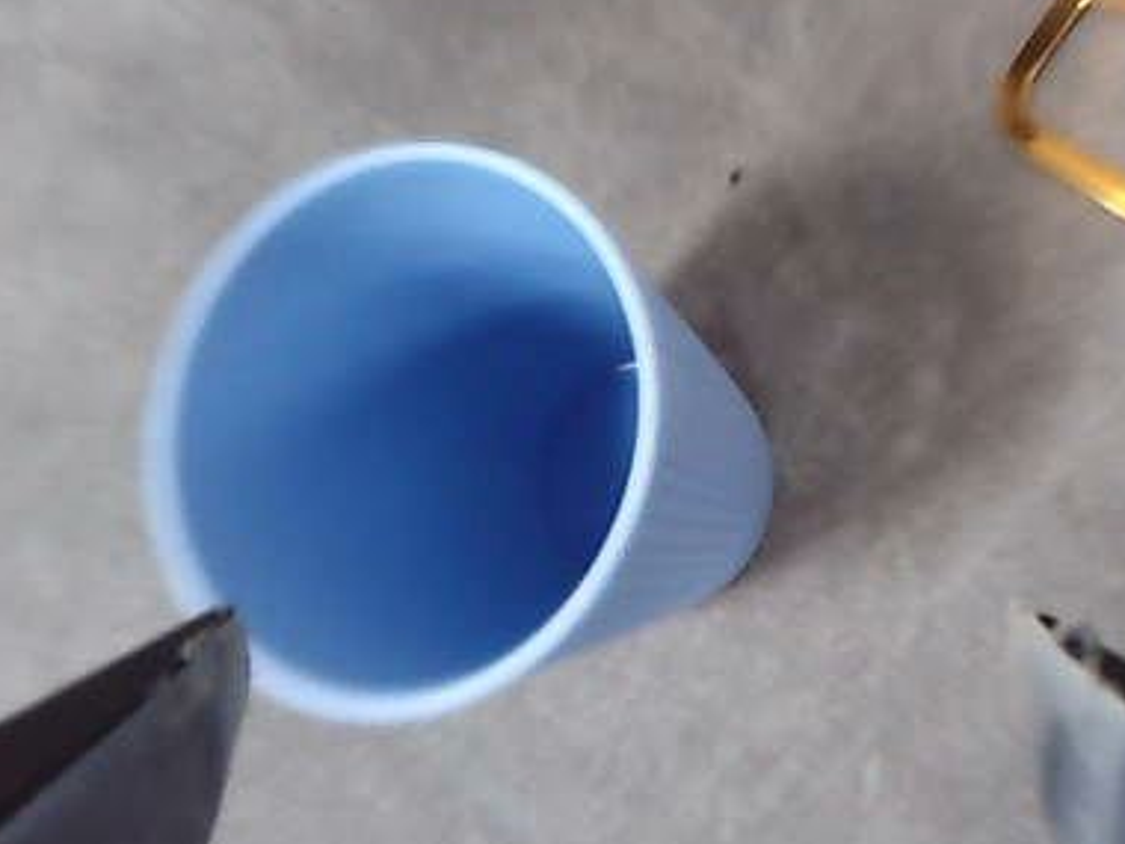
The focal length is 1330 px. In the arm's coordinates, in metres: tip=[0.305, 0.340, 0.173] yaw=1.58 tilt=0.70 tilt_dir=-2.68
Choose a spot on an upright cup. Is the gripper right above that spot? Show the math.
Upright cup: at (439, 436)
Going straight down, the gripper lands at: (916, 716)
Offset right in the image ~ -0.087 m
Offset up in the image ~ 0.053 m
Image right, in the arm's axes = (cos(yaw), sin(yaw)) = (cos(1.58), sin(1.58)) = (-0.009, 1.000)
Image up, in the arm's axes = (-sin(yaw), cos(yaw)) = (-1.000, -0.009)
Move = offset right * image right + offset up * image up = -0.087 * (-0.009, 1.000) + 0.053 * (-1.000, -0.009) = (-0.052, -0.087) m
Target = tip + move = (0.305, 0.340) + (-0.052, -0.087) = (0.253, 0.253) m
Distance to move = sqrt((-0.052)**2 + (-0.087)**2) = 0.101 m
Lined up (within 0.02 m)? 0.101 >= 0.02, so no
